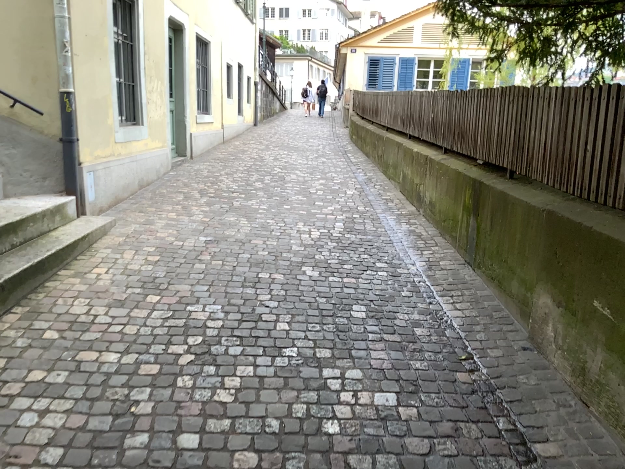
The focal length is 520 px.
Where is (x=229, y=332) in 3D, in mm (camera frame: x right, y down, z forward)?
(-441, 552, 2939)

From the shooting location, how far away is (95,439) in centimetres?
202

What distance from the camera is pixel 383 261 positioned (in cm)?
429

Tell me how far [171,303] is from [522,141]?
254 cm

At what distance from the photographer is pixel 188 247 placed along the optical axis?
4.29 meters

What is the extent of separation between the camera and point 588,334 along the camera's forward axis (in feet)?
7.79

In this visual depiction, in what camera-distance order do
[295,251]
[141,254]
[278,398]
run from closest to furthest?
[278,398] < [141,254] < [295,251]

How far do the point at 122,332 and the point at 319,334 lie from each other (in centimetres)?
110

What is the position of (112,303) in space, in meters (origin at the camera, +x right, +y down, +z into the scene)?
(-1.20, 0.42, 3.19)

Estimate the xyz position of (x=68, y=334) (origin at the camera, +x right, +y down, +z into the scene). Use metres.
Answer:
(-1.28, 0.54, 2.78)

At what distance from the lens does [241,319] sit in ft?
10.2

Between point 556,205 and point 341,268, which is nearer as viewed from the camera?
point 556,205

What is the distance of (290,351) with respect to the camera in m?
2.77

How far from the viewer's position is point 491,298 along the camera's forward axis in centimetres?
357

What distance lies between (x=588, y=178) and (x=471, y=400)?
4.29 ft

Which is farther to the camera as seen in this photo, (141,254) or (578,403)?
(141,254)

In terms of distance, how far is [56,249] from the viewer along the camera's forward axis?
3666 millimetres

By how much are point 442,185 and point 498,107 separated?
1170 mm

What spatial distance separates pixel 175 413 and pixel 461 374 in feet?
4.70

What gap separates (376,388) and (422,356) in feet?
1.46

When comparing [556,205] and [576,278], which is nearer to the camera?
[576,278]

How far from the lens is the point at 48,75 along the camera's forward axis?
452 cm

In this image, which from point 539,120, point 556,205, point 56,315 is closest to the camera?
point 556,205
